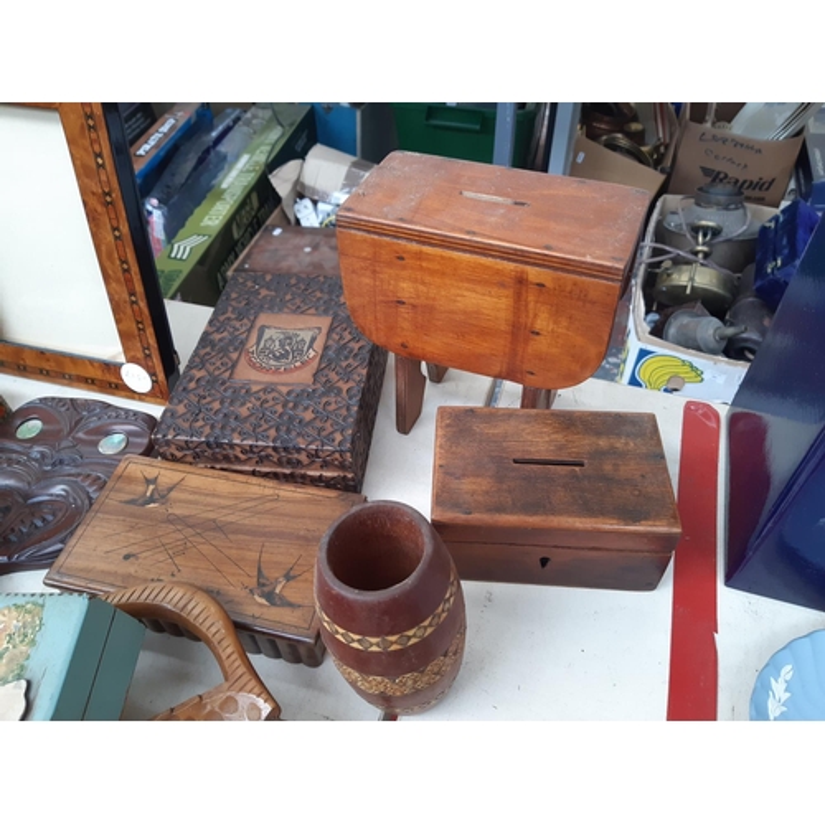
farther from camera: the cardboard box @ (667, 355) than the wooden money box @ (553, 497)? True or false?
true
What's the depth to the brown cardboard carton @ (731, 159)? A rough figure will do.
1.66 metres
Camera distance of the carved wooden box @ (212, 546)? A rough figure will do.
0.93 metres
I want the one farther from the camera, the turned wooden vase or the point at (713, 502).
the point at (713, 502)
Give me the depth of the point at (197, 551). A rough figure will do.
0.92 metres
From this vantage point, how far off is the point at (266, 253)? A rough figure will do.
1.17 metres
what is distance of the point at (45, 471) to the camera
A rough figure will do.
1.01 metres
